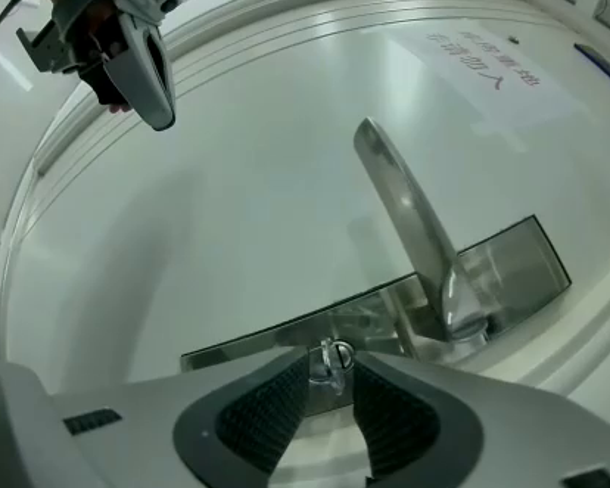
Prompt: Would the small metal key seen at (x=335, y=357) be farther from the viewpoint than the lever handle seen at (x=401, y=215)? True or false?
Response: true

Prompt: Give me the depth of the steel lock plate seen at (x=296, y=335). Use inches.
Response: 6.3

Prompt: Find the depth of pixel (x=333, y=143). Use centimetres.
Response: 21.9

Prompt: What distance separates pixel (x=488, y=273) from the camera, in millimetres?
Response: 132

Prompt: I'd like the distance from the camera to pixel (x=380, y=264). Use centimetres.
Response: 16.4

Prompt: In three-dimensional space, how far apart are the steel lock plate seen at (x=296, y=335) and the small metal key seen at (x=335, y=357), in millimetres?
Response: 33

